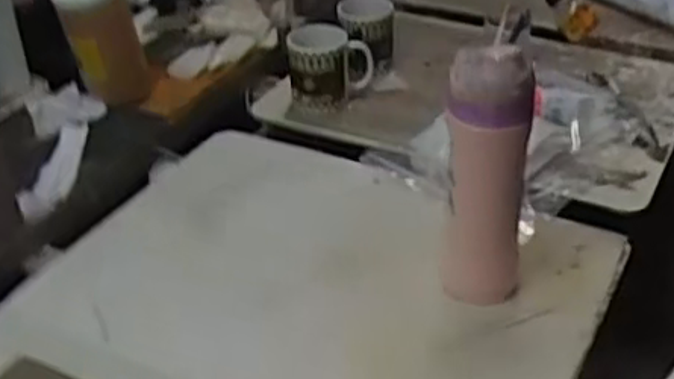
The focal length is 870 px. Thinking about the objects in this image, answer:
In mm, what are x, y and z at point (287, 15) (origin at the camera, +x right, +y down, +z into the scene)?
(-78, -270, 1367)

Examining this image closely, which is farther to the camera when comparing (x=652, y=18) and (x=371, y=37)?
(x=652, y=18)

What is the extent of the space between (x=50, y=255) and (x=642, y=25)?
0.97 meters

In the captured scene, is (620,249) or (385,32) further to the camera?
(385,32)

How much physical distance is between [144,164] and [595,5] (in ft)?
2.54

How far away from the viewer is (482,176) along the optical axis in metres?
0.81

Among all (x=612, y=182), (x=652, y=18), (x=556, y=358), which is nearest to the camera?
(x=556, y=358)

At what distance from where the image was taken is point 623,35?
139.7cm

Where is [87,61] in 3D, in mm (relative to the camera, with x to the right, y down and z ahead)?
(-339, -173, 1197)

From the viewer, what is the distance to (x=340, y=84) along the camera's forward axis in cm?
119.6

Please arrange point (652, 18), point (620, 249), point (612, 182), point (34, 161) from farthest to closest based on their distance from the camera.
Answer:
1. point (652, 18)
2. point (34, 161)
3. point (612, 182)
4. point (620, 249)

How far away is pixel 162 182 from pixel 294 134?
0.677 feet

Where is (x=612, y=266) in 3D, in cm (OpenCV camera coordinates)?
(29.9, 8.3, 94.0)

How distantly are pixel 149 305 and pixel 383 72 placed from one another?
1.663 ft

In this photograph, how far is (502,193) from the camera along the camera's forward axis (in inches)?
32.60

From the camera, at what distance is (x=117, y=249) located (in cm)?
96.5

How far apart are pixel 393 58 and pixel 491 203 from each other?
0.48 metres

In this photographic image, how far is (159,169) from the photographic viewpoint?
1.14 metres

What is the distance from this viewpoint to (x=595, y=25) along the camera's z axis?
1.38m

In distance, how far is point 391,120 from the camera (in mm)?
1199

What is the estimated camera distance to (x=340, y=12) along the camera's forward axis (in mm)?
1295

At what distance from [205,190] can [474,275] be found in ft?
1.08
